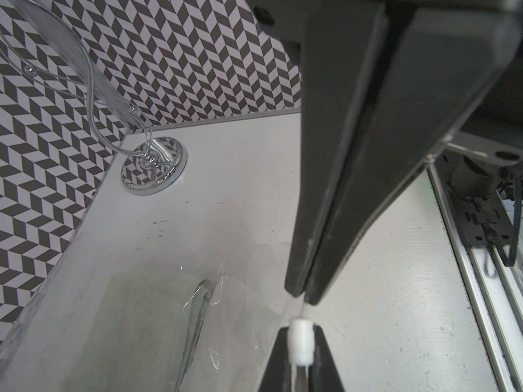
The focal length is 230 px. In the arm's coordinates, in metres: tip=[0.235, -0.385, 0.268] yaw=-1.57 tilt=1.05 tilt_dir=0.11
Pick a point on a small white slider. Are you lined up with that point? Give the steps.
Small white slider: at (301, 339)
Going straight down, the gripper lands at: (315, 343)
Offset right in the picture ≈ 0.010 m (measured in the arm's xy plane; from this camera angle, the point appears left of the landing spot)
Offset up in the picture ≈ -0.006 m
Picture right, in the arm's axes = (cos(yaw), sin(yaw)) = (cos(-1.57), sin(-1.57)) = (0.001, -1.000)
Picture up, in the arm's axes = (-sin(yaw), cos(yaw)) = (1.000, 0.001)
Move = offset right × picture right + offset up × picture up = 0.010 × (0.001, -1.000) + (-0.006) × (1.000, 0.001) = (-0.006, -0.010) m
Goal = tip + move = (0.235, -0.385) + (-0.006, -0.010) = (0.229, -0.395) m
Length of the move = √((-0.006)² + (-0.010)²) = 0.012 m
Lined up (within 0.02 m)? 0.012 < 0.02, so yes
